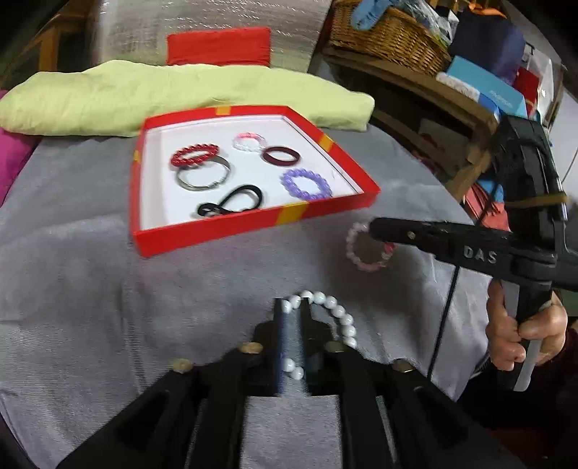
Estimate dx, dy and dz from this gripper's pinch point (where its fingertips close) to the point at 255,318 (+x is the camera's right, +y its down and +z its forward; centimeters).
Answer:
(-2.3, 1.5, 1.8)

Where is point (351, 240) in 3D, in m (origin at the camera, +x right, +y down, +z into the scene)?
(0.062, -0.007, 0.212)

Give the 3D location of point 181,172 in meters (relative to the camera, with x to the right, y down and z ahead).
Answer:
(-0.123, -0.085, 0.223)

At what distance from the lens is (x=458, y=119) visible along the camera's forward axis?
36.3cm

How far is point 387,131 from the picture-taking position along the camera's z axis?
80.6 centimetres

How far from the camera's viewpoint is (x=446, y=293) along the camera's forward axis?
0.208 meters

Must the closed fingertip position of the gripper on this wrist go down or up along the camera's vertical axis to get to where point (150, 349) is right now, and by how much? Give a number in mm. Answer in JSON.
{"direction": "down", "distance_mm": 33}

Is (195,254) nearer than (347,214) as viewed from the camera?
Yes

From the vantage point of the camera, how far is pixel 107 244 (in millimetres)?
152

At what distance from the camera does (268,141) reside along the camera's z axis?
0.306 meters

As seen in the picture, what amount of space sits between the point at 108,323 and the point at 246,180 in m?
0.197

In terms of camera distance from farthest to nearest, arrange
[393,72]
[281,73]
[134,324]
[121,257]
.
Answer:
[393,72] → [281,73] → [121,257] → [134,324]

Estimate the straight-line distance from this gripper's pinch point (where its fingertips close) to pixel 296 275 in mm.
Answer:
50

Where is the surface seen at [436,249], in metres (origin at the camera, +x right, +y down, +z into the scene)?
(0.088, 0.001, 0.110)

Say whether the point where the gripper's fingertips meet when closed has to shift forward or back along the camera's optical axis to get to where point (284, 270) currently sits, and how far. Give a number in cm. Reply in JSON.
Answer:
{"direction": "forward", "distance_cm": 4.9}

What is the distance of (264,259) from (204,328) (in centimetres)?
7.5

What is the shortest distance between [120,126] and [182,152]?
6.46 inches

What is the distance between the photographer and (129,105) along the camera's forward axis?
0.231 meters

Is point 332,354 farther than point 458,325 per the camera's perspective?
No

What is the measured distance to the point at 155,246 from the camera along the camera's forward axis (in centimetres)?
15.2

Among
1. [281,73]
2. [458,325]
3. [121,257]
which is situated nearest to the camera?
[121,257]

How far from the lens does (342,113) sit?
0.419 m

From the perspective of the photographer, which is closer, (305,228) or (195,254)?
(195,254)

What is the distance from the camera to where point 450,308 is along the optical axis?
0.647 ft

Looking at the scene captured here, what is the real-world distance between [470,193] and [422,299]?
1090mm

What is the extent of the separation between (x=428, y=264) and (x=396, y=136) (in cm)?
79.7

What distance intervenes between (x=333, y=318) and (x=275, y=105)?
1.233ft
